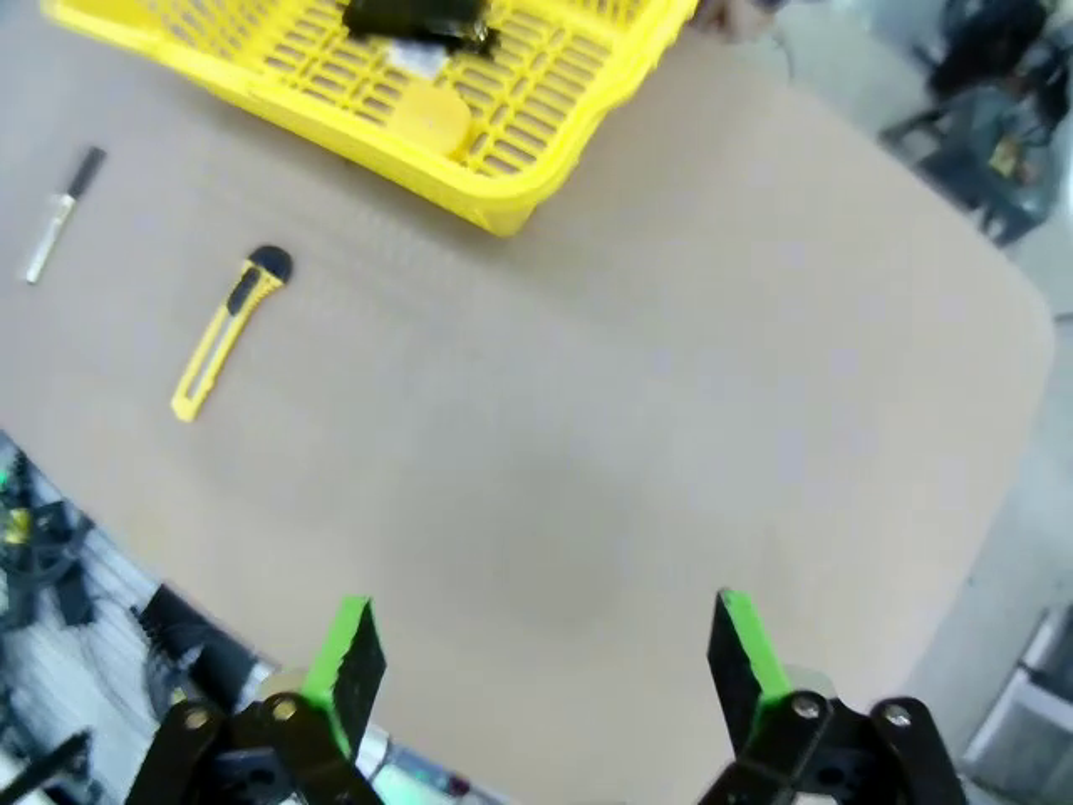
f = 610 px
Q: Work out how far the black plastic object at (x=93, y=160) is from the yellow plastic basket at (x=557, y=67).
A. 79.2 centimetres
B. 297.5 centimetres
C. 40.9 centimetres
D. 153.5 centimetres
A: C
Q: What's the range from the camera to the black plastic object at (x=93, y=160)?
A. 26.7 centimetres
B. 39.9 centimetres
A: B
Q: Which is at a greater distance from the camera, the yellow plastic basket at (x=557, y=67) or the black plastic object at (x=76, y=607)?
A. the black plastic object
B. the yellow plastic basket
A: A
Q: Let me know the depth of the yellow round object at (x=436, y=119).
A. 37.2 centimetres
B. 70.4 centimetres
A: A
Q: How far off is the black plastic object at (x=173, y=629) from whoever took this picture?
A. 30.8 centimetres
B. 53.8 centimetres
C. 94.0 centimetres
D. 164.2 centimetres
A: B
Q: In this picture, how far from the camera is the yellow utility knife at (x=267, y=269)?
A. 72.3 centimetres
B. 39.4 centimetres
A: B
